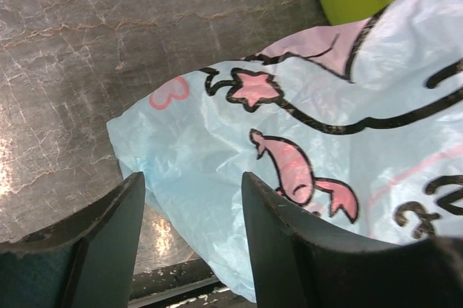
Query: What forward distance along the tool axis separates the fingertips from the bag at (314, 149)? Roughly is fine.
Result: 23 mm.
Query: Lateral shift needed to align the end effector with the bag at (314, 149)? Roughly is fine.
Result: Right: 68 mm.
